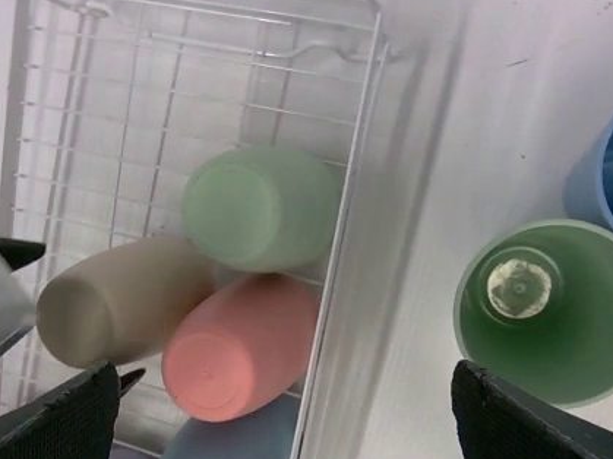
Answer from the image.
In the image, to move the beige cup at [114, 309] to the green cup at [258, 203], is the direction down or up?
up
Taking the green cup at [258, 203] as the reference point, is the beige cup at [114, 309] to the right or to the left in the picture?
left
